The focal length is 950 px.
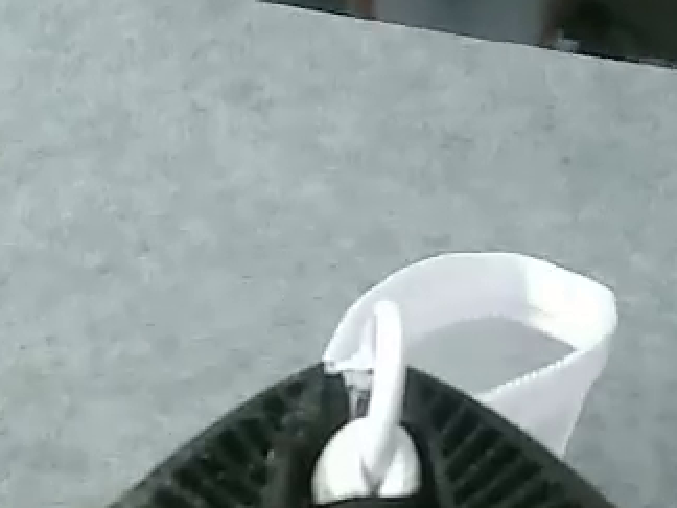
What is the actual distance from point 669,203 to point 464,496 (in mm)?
346

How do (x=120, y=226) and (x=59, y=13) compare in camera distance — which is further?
(x=59, y=13)

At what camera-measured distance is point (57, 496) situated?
1.226ft

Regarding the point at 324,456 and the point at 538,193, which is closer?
the point at 324,456

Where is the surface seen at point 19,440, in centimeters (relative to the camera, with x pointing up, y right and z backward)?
(-7.3, -12.5, -38.9)

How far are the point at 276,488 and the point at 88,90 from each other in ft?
1.37

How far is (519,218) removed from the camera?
425 mm

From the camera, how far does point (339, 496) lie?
11.5 centimetres

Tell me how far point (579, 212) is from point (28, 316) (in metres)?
0.24

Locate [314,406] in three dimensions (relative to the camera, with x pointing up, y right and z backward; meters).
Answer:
(-0.020, -0.003, -0.125)

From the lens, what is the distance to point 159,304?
417 millimetres

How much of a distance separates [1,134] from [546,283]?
36.0 cm

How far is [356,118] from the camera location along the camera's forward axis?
1.533 feet

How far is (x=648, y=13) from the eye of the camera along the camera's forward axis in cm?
134.8

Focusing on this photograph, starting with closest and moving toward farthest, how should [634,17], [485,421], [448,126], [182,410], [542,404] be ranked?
1. [485,421]
2. [542,404]
3. [182,410]
4. [448,126]
5. [634,17]

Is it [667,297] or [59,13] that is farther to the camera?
[59,13]

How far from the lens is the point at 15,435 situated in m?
0.39

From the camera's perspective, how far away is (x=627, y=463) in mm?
355

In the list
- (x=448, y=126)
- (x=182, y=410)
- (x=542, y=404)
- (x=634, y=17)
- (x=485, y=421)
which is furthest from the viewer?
(x=634, y=17)

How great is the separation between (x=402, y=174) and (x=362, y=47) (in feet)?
0.29

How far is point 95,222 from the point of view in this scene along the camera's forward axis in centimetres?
44.6

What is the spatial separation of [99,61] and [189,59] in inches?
1.81

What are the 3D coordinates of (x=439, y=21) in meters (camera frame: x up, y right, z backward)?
(0.236, 0.103, -0.960)
